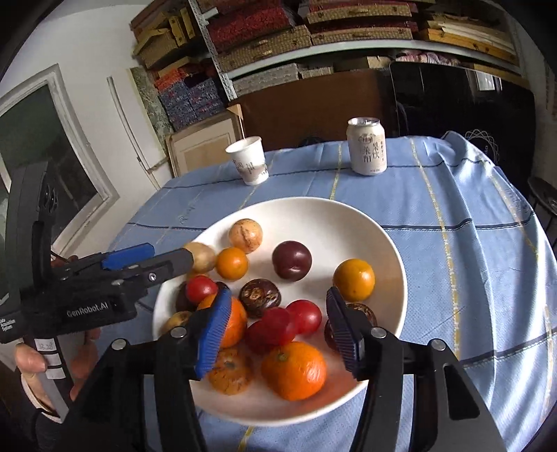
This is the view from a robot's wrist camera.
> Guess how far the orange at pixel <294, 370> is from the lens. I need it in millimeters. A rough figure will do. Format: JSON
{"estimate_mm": 119}
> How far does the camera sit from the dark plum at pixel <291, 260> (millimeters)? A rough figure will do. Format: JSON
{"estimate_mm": 199}
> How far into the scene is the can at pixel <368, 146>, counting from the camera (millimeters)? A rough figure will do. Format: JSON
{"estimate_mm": 295}
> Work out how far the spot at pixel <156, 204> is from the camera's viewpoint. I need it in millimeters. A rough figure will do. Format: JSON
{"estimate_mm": 527}
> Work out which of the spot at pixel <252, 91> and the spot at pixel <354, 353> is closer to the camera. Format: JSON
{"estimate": "spot at pixel <354, 353>"}
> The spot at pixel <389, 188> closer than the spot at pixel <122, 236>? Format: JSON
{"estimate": true}
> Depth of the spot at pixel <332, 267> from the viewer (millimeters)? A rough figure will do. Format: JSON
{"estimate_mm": 220}
